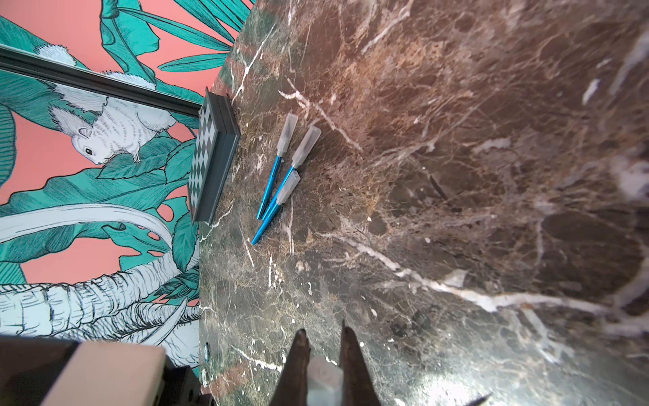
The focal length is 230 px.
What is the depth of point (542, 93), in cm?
10.2
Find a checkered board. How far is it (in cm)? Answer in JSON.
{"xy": [217, 138], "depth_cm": 38.5}
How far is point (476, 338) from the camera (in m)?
0.119
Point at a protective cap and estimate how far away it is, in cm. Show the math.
Pixel: (291, 119)
Edges: (279, 156), (293, 114)
Apparent size = √((293 - 279)² + (156 - 114)²) = 44 px
True size ≈ 4.8 cm
Distance from the camera = focal length · true size / apparent size = 230 · 4.8 / 44 = 25.1 cm
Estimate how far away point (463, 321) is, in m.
0.125
